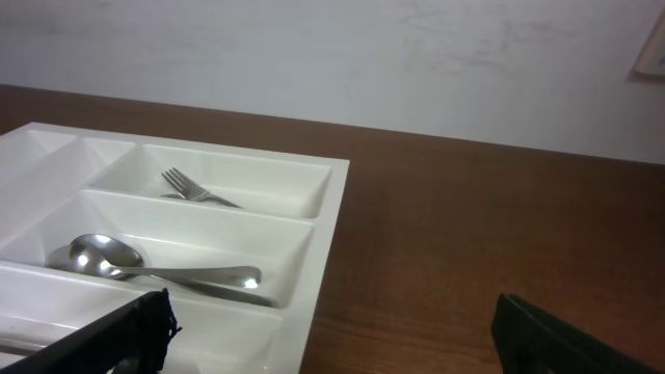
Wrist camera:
How far apart are the jaw tips and the metal fork? In millimeters, please. No need to be exact. Just the number. -> 383
Would the spoon @ 98,250 remain out ahead of the end effector after it moves 100 mm forward? -> yes
Compute the lateral displacement of the spoon @ 98,250 from the center of the fingertips. In millimeters, please. No need to be exact. -> 212 left
